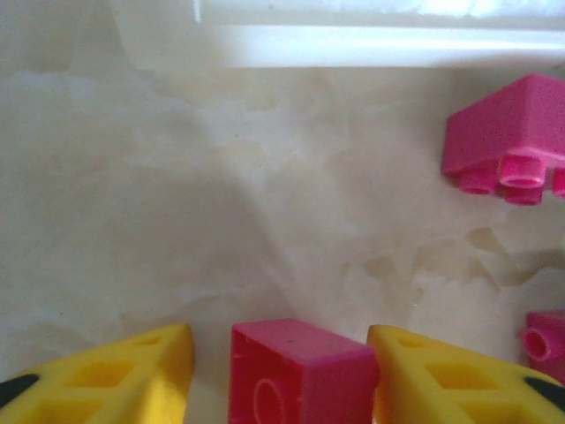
camera proximity the surface at (319, 61) vs the surface at (270, 260) = The surface at (319, 61)
greater camera distance (the surface at (45, 115), the pink brick at (300, 371)) = The surface at (45, 115)
range the surface at (420, 391) to the surface at (193, 312) = 6.0 cm
farther one between the surface at (132, 196) and the surface at (420, 391) = The surface at (132, 196)
the surface at (366, 289) camera distance = 10.4 cm
the surface at (193, 312) camera depth = 9.6 cm
